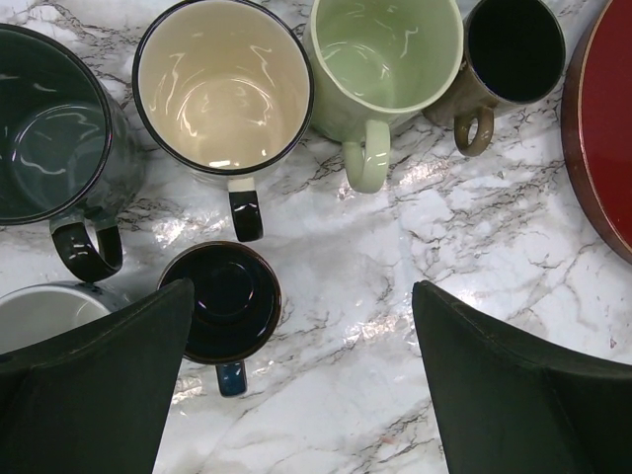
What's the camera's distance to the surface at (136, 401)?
10.4 cm.
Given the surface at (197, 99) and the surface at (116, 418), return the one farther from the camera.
The surface at (197, 99).
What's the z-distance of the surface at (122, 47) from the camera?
26.1 cm.
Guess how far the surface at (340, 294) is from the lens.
29.0 cm.
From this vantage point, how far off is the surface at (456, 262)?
30.9 cm.
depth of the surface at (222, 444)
27.4 cm.
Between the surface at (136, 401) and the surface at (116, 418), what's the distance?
1.1 cm.
